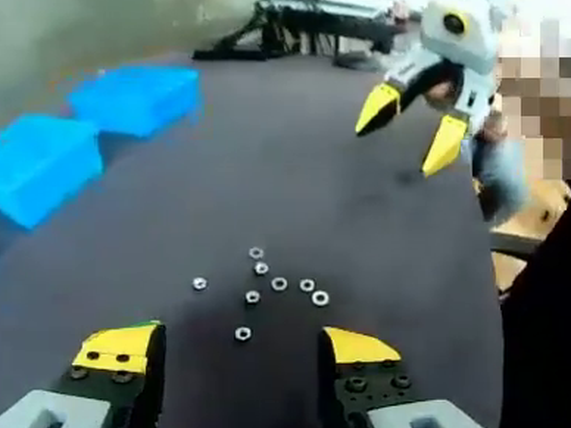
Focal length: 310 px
what depth is the spot at pixel (x=359, y=12) at
(A) 0.568 metres (B) 0.294 metres (C) 0.152 metres (D) 1.100 metres
(A) 0.568 metres
Which is at less depth: the dark table @ (x=208, y=196) or the spot at pixel (x=203, y=6)?
(A) the dark table @ (x=208, y=196) (B) the spot at pixel (x=203, y=6)
(A) the dark table @ (x=208, y=196)
i need the depth for the spot at pixel (x=62, y=62)
(A) 0.125 metres (B) 0.454 metres (C) 0.238 metres
(B) 0.454 metres
